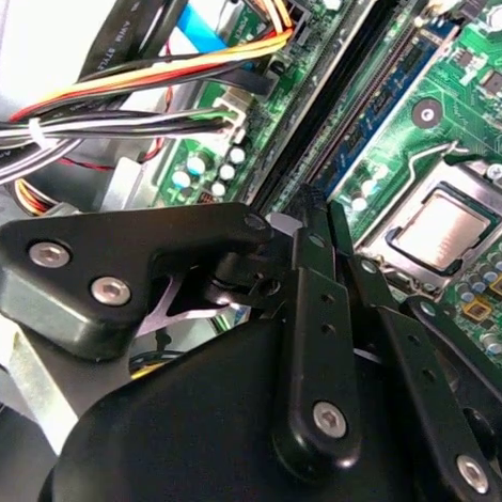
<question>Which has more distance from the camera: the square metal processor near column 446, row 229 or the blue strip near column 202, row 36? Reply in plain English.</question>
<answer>In terms of distance to the camera, between the blue strip near column 202, row 36 and the square metal processor near column 446, row 229 the larger belongs to the square metal processor.</answer>
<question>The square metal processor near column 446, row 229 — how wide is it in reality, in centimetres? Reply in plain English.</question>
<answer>The span of the square metal processor near column 446, row 229 from edge to edge is 3.3 cm.</answer>
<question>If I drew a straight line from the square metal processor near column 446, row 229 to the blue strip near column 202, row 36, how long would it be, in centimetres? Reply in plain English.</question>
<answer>In the real scene, the square metal processor near column 446, row 229 and the blue strip near column 202, row 36 are separated by 12.8 cm, point to point.</answer>
